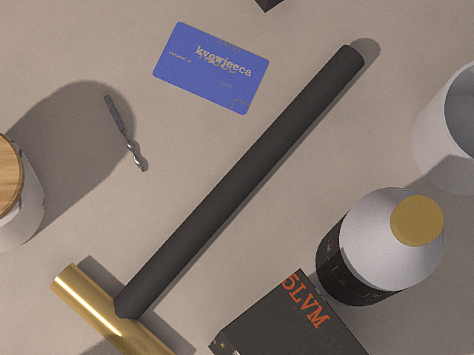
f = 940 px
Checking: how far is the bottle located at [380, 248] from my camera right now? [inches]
Its depth is about 23.6 in.

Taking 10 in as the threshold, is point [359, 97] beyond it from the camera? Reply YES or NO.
YES

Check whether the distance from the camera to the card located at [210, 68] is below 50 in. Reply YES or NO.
YES

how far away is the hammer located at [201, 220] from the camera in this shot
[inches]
Depth: 29.0 in.

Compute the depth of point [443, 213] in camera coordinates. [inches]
The depth is 30.7 in.

